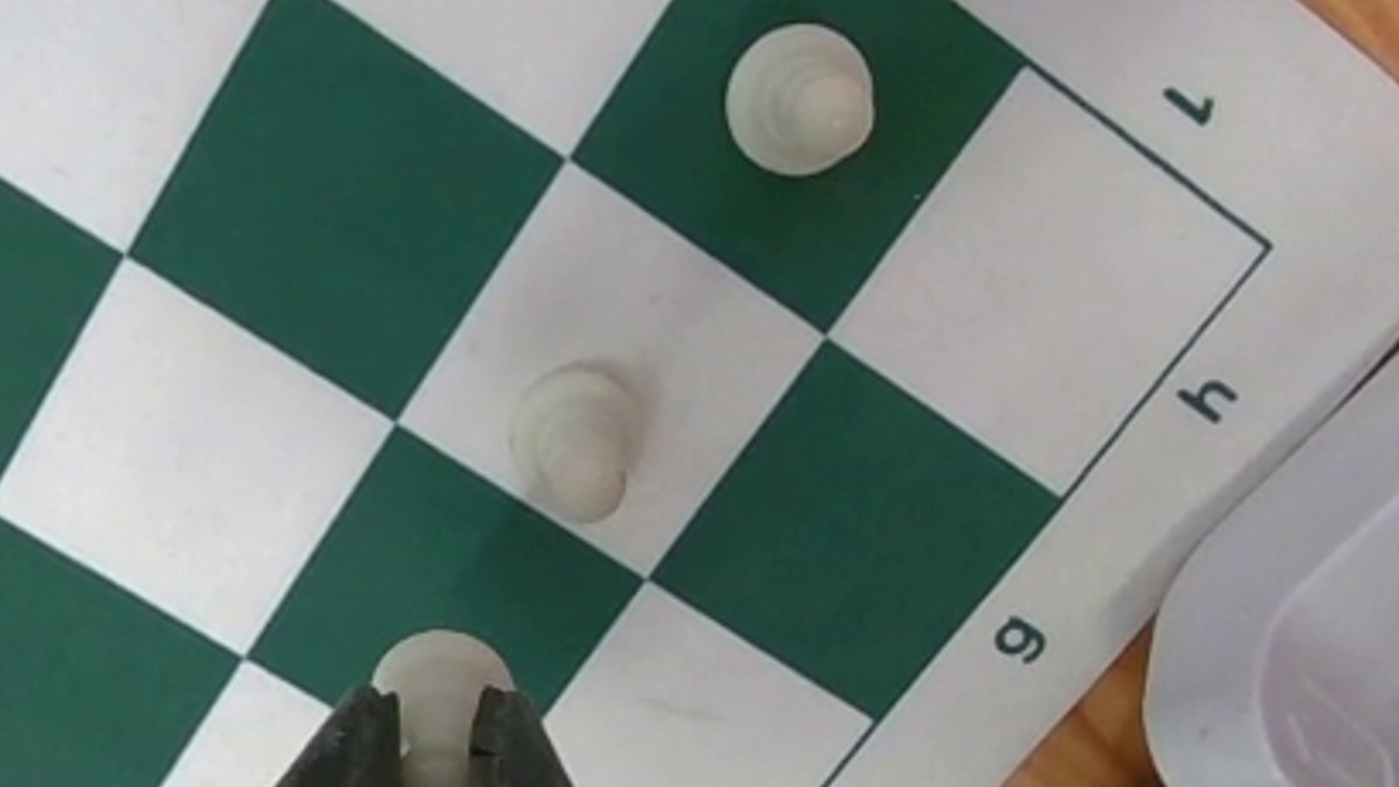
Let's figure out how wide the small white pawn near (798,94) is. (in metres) roughly 0.016 metres
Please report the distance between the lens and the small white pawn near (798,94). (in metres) roughly 0.157 metres
